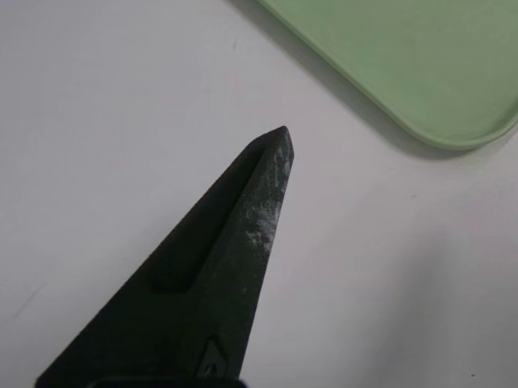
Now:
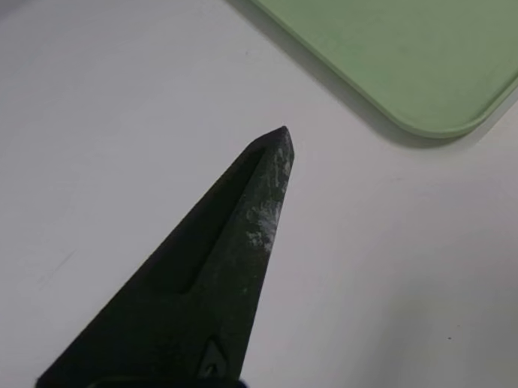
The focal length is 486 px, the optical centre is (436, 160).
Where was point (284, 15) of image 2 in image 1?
[277, 2]
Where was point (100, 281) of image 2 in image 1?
[84, 318]
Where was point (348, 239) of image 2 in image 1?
[359, 265]
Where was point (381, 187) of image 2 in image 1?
[393, 205]
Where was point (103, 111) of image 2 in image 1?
[73, 119]
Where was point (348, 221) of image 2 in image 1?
[358, 244]
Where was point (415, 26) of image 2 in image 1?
[427, 16]
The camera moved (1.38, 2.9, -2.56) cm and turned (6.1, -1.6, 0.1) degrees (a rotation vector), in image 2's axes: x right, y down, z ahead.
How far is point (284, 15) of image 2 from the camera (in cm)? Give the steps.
Match in image 1: (277, 2)
Lens distortion: small
With the camera's turn undone = (277, 2) rotated by (-6.1, 1.6, -0.1) degrees = (296, 59)
Parallax in y = 59 − 15 = 44 px
Pixels from centre = 59 − 160 = -101 px
Depth = (focal length × move down − pixels from centre × move ahead) / parallax = (486 × 2.9 − (-101) × (-2.56)) / 44 = (1409.4 − 258.56) / 44 = 1150.84 / 44 = 26.2 cm
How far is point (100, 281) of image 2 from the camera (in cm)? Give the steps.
Match in image 1: (84, 318)
Lens distortion: too large to triangulate
Depth by eye ≈ 21.0 cm
